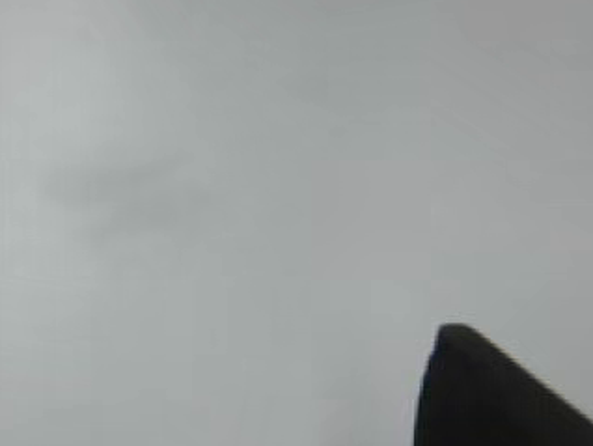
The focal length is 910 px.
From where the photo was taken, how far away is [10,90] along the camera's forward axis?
36.3cm

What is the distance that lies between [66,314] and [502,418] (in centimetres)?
28.1

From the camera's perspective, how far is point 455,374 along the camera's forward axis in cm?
11.0

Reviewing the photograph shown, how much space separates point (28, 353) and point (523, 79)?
221 millimetres

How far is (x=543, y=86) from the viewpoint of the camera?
0.368 metres

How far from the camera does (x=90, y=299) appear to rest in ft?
1.167

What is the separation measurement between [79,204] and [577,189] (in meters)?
0.193

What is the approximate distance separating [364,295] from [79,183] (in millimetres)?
121

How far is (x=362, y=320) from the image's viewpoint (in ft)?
1.171

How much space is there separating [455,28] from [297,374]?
5.86 inches

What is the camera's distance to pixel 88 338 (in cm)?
35.4

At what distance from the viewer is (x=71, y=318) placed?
1.164 ft

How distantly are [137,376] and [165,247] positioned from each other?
5.1 cm

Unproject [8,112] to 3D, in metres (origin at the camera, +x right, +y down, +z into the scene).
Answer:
(-0.117, -0.045, 0.363)

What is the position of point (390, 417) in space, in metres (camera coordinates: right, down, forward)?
(0.035, 0.073, 0.353)

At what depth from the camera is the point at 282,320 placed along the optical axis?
1.169ft

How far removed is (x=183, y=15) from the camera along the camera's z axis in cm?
36.8

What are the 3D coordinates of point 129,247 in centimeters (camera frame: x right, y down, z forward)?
(-6.6, 1.0, 35.8)
